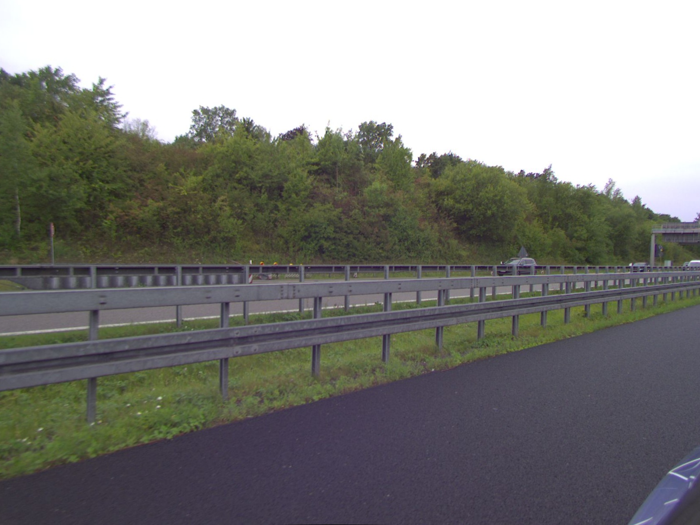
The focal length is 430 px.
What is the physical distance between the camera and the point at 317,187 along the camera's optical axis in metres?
41.2

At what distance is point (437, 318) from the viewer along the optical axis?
6729 millimetres

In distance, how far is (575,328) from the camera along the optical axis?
998cm

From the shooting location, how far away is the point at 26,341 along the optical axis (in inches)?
242

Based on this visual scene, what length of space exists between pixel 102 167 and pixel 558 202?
64916 mm

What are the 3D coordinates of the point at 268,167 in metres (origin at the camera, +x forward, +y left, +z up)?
(36.20, 6.84, 7.67)

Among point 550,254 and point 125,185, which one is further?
point 550,254

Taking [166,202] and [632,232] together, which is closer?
[166,202]

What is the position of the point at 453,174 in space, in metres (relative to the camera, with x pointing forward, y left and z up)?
(52.71, -12.37, 10.19)

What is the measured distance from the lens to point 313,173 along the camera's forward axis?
126 ft

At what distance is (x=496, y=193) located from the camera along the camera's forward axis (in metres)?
49.1

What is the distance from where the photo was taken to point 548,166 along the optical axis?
235 ft

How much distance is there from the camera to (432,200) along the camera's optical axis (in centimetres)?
5594

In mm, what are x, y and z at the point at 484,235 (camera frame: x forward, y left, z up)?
(54265, -16510, 3219)

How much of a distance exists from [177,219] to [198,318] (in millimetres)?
28469

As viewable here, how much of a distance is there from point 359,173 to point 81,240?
26694mm

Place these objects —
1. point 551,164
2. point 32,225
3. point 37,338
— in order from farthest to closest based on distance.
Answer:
point 551,164
point 32,225
point 37,338

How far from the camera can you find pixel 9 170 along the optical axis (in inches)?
1037

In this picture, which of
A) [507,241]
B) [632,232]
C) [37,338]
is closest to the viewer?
[37,338]

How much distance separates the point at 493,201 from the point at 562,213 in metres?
24.8

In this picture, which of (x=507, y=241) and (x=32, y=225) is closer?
(x=32, y=225)

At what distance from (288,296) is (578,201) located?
73.6 metres

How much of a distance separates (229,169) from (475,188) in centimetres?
2997
